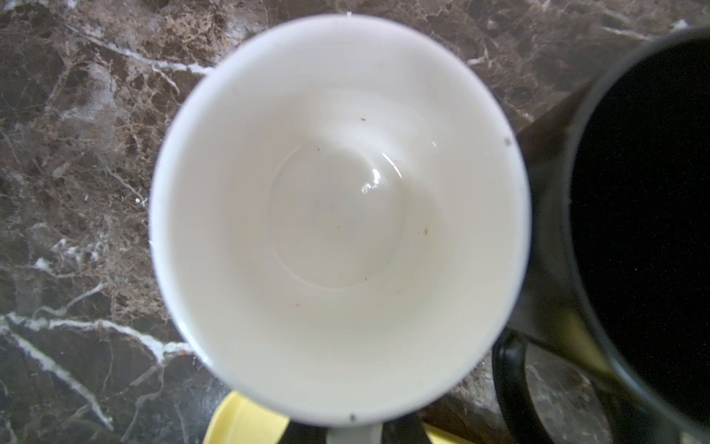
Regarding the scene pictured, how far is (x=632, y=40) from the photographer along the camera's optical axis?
0.506 feet

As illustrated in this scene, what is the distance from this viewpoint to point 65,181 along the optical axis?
6.15 inches

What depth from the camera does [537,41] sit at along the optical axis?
15.6 cm

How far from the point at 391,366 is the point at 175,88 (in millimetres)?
195

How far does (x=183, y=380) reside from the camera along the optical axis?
0.14m

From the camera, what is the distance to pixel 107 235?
0.15m

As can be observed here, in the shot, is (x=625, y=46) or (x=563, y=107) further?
(x=625, y=46)

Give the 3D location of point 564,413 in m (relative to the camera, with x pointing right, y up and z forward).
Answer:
(0.114, -0.099, 0.135)

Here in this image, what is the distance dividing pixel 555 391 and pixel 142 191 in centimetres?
26.5

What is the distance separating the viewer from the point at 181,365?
14.4 cm

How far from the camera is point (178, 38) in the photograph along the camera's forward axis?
6.42 inches

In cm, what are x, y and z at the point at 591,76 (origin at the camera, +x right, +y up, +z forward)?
(14.7, 8.3, 15.3)

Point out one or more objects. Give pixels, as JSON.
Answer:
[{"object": "black mug", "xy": [645, 215]}, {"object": "white mug", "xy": [337, 223]}]

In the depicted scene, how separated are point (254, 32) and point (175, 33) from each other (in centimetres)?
5.3

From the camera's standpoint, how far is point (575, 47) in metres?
0.15

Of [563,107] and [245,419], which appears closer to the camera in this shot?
[563,107]

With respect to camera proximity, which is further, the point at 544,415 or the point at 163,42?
the point at 163,42
